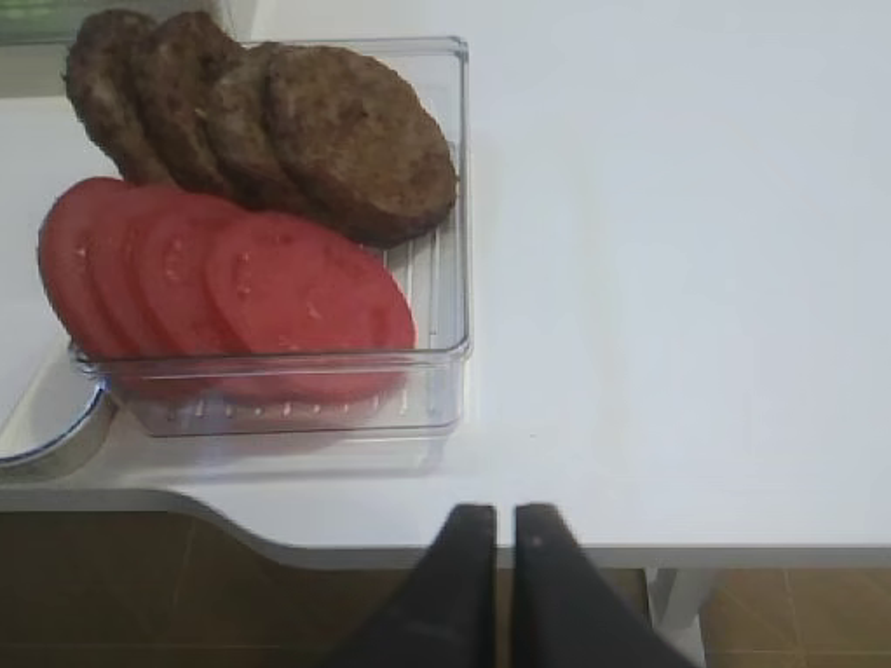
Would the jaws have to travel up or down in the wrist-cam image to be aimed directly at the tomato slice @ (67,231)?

Up in the wrist-cam view.

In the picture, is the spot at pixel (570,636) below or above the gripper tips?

The spot at pixel (570,636) appears below the gripper tips in the picture.

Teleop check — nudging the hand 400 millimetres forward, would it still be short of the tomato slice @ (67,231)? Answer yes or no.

No.

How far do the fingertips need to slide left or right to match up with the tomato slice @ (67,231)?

Roughly 146 millimetres left for the tomato slice @ (67,231).

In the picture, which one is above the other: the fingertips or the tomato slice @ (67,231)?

In the picture, the tomato slice @ (67,231) is above the fingertips.

